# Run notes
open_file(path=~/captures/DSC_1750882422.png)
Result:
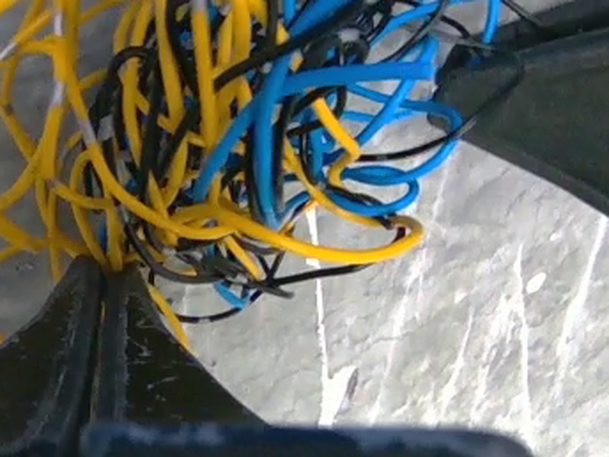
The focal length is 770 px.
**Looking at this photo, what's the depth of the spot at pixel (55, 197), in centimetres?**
It's about 13.7 centimetres away.

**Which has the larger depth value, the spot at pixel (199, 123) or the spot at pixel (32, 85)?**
The spot at pixel (32, 85) is deeper.

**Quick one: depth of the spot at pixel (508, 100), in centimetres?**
About 15.3 centimetres.

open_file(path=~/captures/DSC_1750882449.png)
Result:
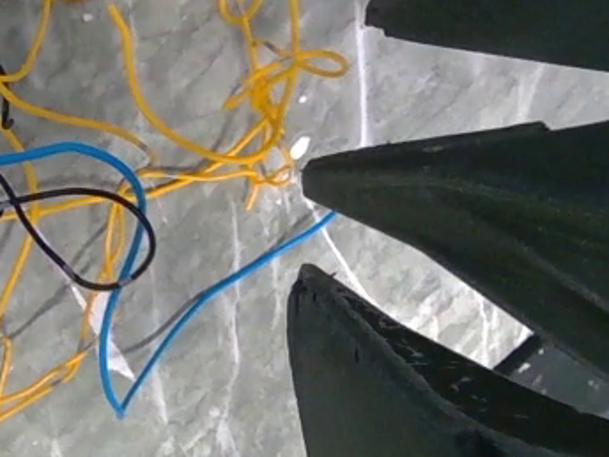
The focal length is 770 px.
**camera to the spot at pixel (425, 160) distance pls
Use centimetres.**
Close to 14.8 centimetres.

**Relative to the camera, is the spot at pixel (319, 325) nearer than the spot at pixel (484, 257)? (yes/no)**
Yes.

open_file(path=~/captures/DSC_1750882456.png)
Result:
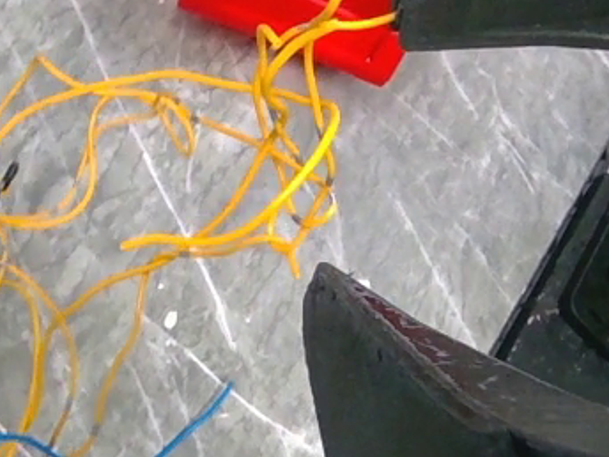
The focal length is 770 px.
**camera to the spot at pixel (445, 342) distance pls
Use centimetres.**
Close to 10.9 centimetres.

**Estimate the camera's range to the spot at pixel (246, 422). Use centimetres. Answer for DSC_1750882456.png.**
About 34.0 centimetres.

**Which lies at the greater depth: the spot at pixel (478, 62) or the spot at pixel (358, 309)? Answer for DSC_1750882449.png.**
the spot at pixel (478, 62)

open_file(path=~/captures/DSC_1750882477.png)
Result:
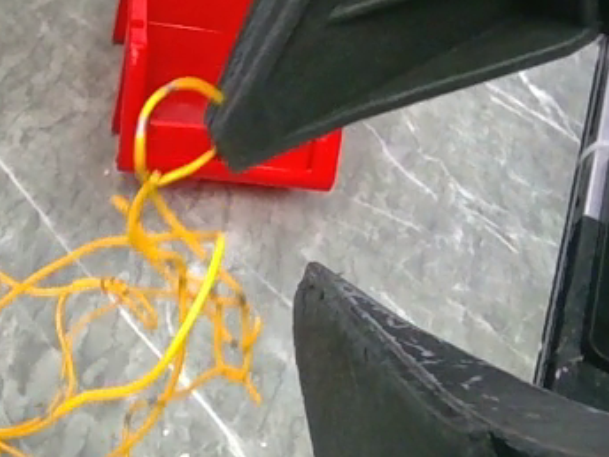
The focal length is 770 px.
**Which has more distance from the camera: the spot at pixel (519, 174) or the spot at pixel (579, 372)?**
The spot at pixel (519, 174), I'd say.

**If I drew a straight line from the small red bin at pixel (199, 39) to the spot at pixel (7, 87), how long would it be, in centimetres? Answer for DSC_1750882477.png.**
Looks like 14.4 centimetres.

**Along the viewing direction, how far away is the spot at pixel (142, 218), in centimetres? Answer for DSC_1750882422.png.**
I'd estimate 12.3 centimetres.

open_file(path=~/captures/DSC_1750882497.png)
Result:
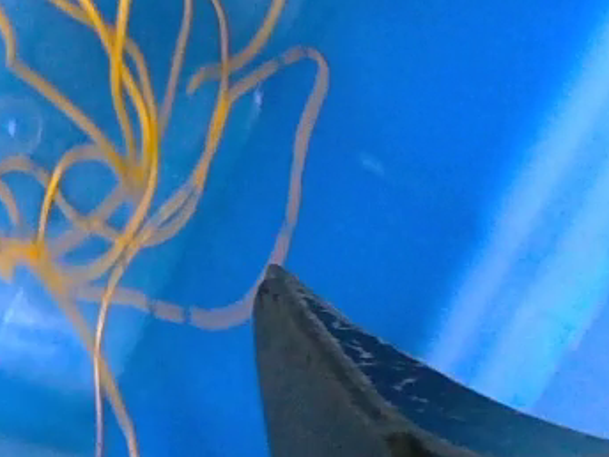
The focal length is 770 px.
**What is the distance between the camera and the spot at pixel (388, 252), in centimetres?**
Roughly 15.4 centimetres from the viewpoint.

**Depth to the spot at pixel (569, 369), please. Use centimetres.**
Close to 30.1 centimetres.

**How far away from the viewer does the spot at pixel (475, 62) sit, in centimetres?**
The depth is 15.1 centimetres.

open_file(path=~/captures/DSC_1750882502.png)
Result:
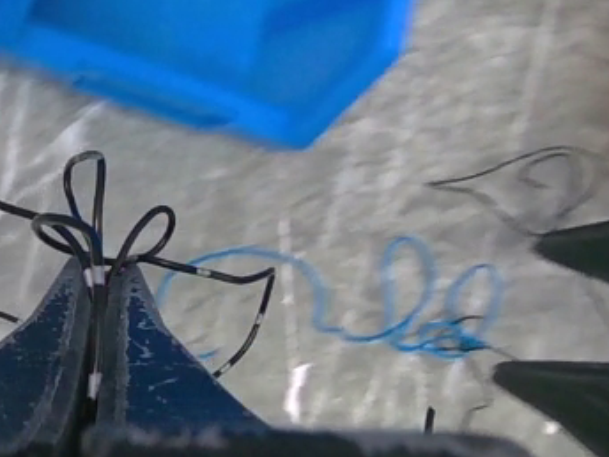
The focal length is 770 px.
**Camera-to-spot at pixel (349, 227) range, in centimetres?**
43.7 centimetres from the camera.

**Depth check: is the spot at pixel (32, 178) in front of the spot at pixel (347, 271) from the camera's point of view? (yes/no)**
Yes.

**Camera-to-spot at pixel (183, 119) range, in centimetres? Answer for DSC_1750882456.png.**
The spot at pixel (183, 119) sits about 37.6 centimetres away.

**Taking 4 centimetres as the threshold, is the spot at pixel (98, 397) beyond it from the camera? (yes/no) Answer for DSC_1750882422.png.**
Yes.

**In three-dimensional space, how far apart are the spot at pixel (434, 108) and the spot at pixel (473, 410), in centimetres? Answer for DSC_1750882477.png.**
Straight line: 49.3 centimetres.

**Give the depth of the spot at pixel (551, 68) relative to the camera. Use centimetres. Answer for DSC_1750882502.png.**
That's 50.1 centimetres.

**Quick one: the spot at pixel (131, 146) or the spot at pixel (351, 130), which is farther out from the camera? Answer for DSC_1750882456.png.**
The spot at pixel (351, 130) is deeper.

